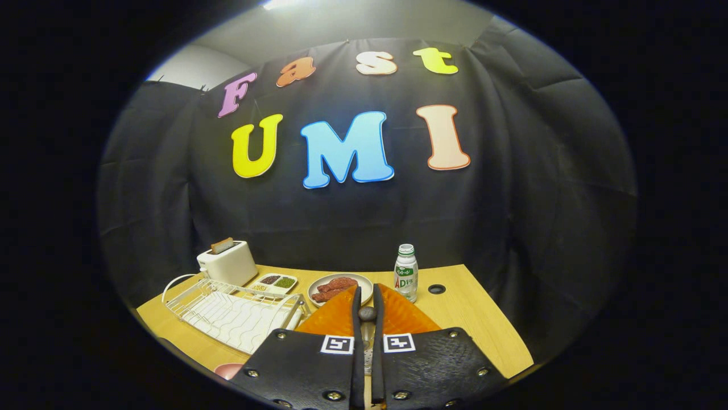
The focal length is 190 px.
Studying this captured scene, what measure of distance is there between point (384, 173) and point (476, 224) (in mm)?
414

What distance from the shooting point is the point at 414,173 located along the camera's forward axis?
62.9cm

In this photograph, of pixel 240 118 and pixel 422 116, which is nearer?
pixel 422 116

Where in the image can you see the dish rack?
[234, 313]

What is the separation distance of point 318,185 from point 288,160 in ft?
0.591

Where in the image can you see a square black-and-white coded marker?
(336,344)

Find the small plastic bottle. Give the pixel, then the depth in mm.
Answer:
(406, 273), 416 mm

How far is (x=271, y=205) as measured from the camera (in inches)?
27.69

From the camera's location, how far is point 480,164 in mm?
594

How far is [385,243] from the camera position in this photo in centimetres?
67.8

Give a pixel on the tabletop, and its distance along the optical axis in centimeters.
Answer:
(472, 318), 33.4 centimeters

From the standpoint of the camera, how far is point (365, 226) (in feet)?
2.225

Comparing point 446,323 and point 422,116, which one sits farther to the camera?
point 422,116

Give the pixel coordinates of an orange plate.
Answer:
(335, 318)

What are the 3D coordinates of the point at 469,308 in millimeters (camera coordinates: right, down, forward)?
(266, 292, 379)

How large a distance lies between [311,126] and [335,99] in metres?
0.166

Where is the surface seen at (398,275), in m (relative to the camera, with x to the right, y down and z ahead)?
(0.072, 0.178, 0.427)

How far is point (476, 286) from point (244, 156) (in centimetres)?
109.1

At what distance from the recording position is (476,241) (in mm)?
640

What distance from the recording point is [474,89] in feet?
1.759

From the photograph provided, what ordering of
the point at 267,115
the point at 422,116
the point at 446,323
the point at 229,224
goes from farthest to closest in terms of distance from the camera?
the point at 229,224
the point at 267,115
the point at 422,116
the point at 446,323

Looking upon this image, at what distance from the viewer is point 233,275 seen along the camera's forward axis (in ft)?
1.632
